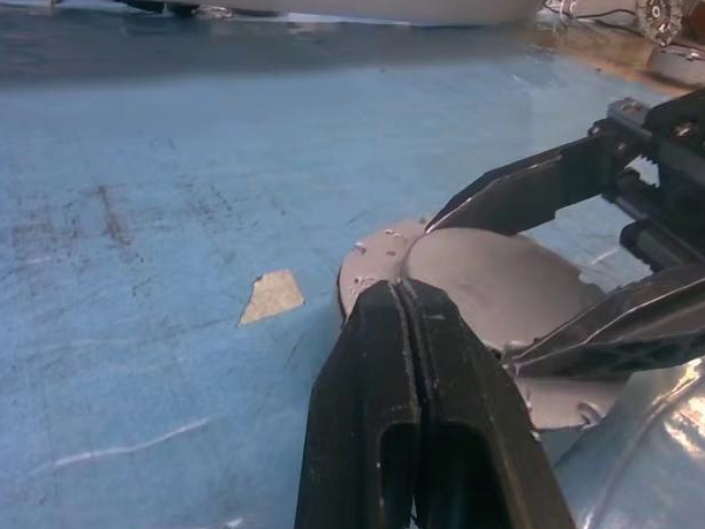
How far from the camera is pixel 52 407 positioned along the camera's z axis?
0.442 ft

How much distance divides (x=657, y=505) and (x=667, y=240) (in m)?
0.082

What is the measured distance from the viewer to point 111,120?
29.4 cm

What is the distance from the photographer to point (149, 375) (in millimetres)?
147

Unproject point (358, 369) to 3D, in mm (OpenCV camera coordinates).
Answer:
(1, 16, 67)

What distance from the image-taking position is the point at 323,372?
7.2 cm

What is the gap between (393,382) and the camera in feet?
0.212

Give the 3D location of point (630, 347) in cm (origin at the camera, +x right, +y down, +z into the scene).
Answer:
(6.5, 2.0, 10.6)

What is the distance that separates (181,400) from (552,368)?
4.32 inches

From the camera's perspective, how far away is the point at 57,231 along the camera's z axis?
199 mm

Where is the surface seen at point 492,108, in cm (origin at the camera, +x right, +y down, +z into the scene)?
(13.0, -14.5, 42.2)

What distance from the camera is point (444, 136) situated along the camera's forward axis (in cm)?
35.1

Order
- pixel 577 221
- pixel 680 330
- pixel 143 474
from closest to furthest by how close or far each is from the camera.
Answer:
1. pixel 680 330
2. pixel 143 474
3. pixel 577 221

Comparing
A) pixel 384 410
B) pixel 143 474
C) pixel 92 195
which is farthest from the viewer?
pixel 92 195

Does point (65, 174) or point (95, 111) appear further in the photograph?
point (95, 111)

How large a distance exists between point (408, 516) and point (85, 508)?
0.098 metres

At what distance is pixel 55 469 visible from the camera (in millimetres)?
122

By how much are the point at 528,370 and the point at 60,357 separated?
0.478 feet

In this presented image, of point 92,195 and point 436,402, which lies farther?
point 92,195

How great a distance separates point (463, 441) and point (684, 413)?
0.156 meters

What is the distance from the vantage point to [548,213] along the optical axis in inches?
6.50

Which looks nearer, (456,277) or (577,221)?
(456,277)

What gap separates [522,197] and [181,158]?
0.645ft
